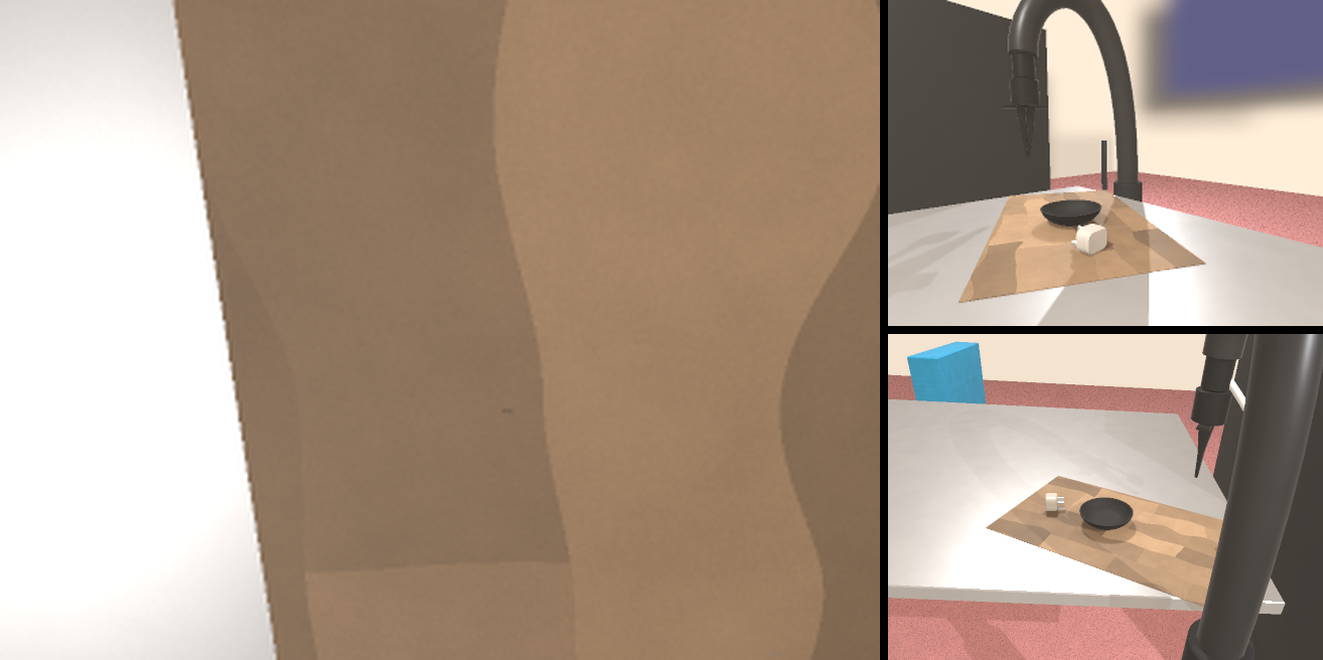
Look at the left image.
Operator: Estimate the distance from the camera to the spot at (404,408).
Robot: Maybe 22.7 cm.
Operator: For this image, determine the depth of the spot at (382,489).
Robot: I'd say 23.6 cm.
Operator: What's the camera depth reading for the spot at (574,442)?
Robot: It's about 22.8 cm away.
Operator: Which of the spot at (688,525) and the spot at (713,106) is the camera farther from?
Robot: It would be the spot at (688,525).
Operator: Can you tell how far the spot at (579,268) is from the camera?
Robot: Looks like 21.3 cm.
